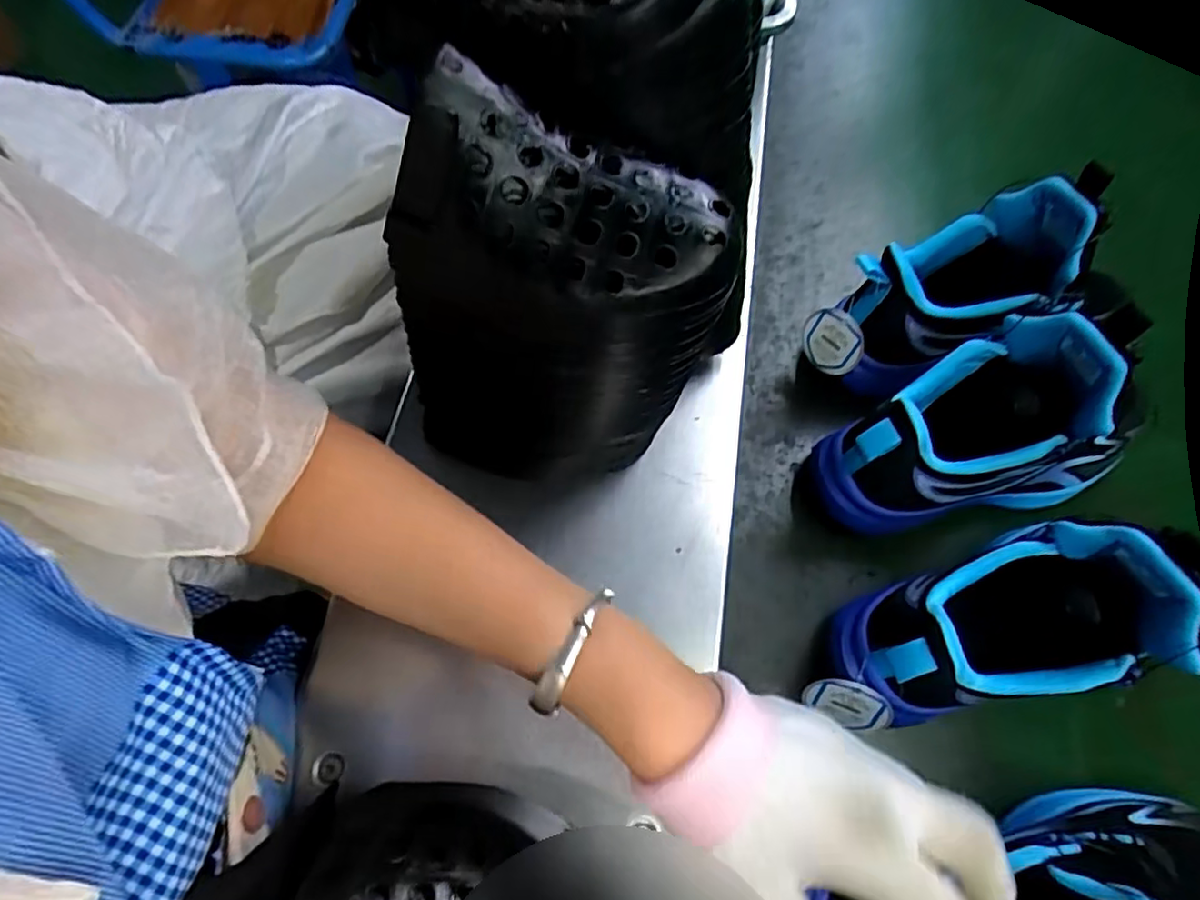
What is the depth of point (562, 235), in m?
0.314
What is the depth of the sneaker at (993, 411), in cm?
40.0
